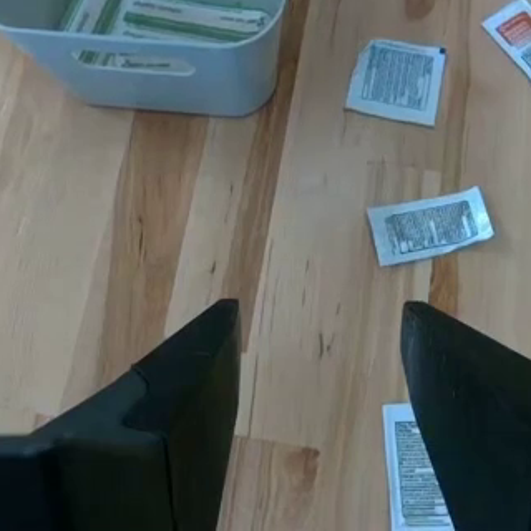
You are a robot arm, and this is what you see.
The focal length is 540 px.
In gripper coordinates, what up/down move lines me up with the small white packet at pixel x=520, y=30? 2.4 inches up
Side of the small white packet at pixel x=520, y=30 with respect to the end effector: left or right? right
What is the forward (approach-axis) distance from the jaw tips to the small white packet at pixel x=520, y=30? 9.4 inches
